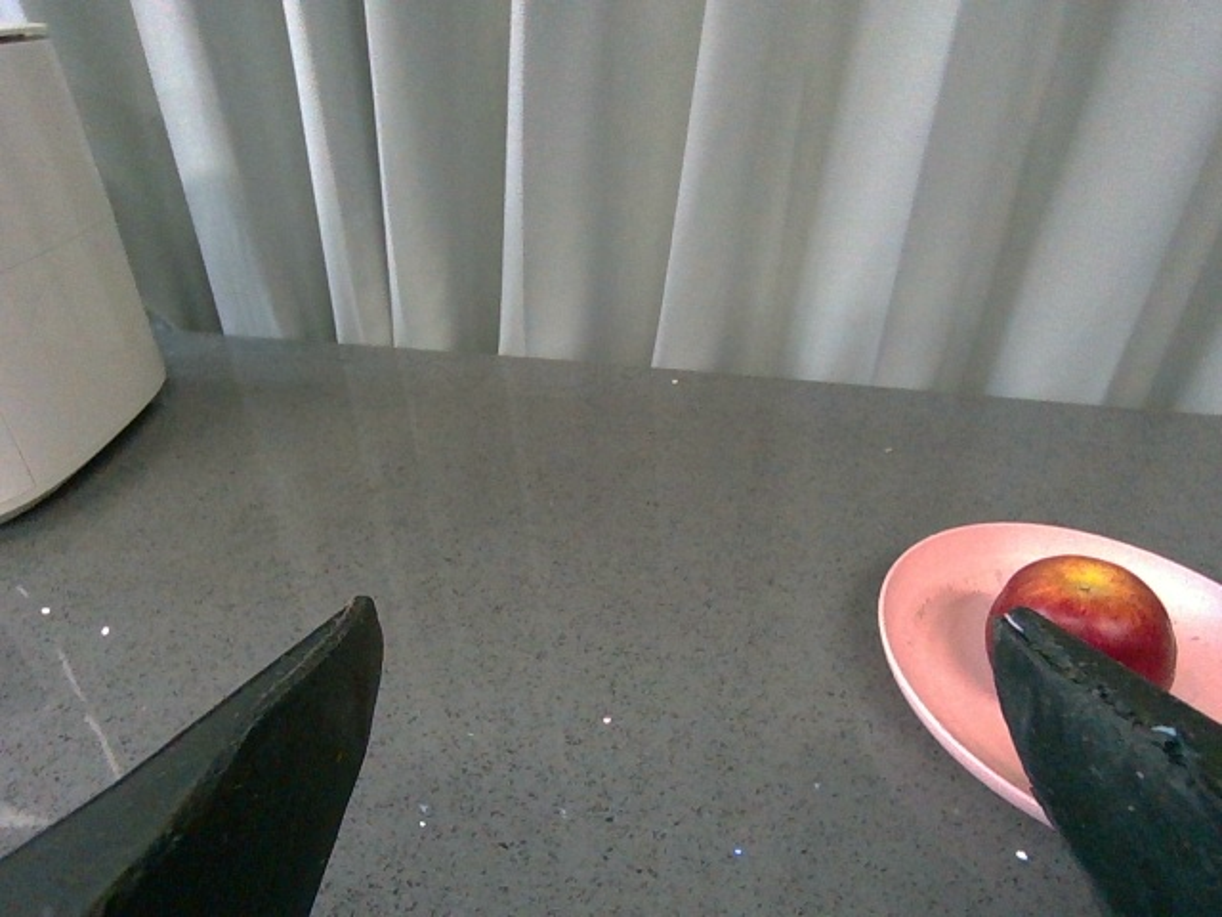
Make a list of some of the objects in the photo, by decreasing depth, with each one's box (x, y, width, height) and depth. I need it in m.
white curtain: [0, 0, 1222, 413], 0.620 m
white container: [0, 25, 164, 497], 0.548 m
pink plate: [878, 523, 344, 300], 0.456 m
red apple: [985, 556, 191, 134], 0.355 m

